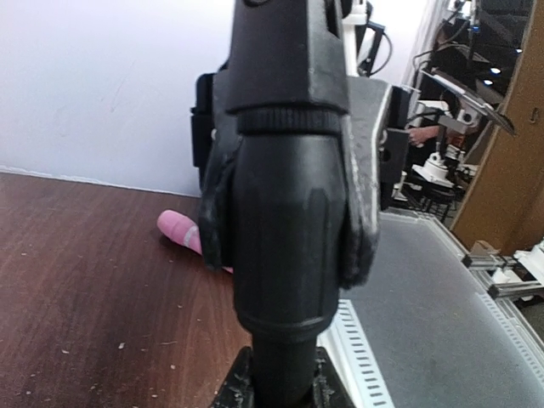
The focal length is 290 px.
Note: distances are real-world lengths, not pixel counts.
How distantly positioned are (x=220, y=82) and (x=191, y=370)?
28.5 cm

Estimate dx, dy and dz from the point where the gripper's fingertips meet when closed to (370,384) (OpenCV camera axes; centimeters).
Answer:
(11.0, 15.7, 20.2)

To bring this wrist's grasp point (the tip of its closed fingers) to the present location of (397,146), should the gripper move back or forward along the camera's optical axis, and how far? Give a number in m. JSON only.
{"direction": "forward", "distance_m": 0.033}

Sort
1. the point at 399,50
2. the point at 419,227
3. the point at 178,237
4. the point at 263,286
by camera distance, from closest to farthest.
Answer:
the point at 263,286 < the point at 178,237 < the point at 399,50 < the point at 419,227

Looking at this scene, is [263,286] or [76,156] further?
[76,156]

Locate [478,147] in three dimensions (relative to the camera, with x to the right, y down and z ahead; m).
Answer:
(2.357, -0.771, 2.763)

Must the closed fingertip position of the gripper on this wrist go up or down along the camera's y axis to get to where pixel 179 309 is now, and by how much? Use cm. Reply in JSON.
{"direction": "down", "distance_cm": 7.0}

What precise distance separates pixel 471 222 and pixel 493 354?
2604mm

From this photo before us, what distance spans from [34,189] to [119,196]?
205mm

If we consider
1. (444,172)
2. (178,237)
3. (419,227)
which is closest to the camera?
(178,237)

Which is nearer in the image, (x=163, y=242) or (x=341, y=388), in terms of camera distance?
(x=341, y=388)

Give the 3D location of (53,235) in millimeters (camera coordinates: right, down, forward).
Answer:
(-371, 36, 368)

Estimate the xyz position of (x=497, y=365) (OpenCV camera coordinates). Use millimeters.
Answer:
(365, 255, 336)

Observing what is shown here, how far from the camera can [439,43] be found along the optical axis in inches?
20.57

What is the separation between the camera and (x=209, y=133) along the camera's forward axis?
0.119 meters

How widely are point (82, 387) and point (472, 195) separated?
3123mm

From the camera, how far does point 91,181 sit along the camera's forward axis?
0.594 metres

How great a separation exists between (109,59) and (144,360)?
561 mm

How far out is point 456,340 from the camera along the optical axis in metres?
0.379

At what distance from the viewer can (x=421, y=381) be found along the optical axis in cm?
30.4

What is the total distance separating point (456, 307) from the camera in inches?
17.85

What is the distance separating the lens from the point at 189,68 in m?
0.511

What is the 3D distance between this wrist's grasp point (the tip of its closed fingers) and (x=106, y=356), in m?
0.265

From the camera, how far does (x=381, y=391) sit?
0.287m

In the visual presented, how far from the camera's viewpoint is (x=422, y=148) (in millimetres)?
1151

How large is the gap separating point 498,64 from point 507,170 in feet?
7.100

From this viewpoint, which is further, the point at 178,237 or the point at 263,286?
the point at 178,237
